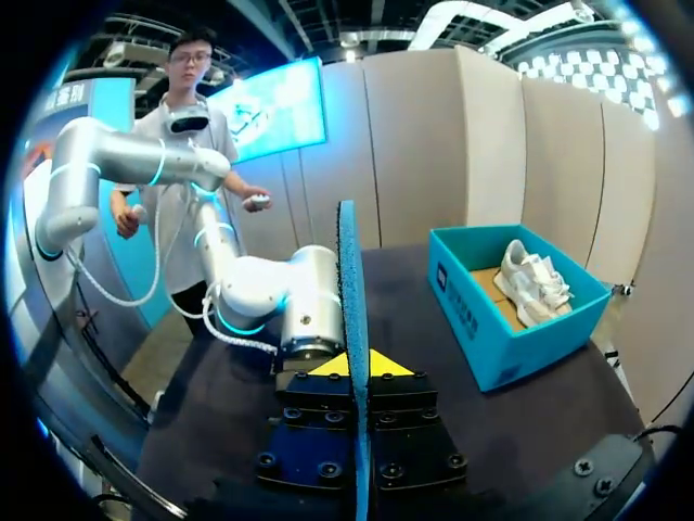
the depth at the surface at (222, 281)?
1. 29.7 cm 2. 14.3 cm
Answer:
1. 29.7 cm
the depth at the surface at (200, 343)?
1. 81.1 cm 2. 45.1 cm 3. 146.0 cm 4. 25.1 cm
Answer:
2. 45.1 cm
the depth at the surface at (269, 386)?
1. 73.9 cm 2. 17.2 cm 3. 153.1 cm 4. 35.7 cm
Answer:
4. 35.7 cm
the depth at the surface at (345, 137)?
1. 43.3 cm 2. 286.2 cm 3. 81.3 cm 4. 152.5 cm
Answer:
4. 152.5 cm
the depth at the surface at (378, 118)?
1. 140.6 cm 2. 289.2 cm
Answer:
1. 140.6 cm
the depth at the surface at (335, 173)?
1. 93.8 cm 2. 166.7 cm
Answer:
2. 166.7 cm
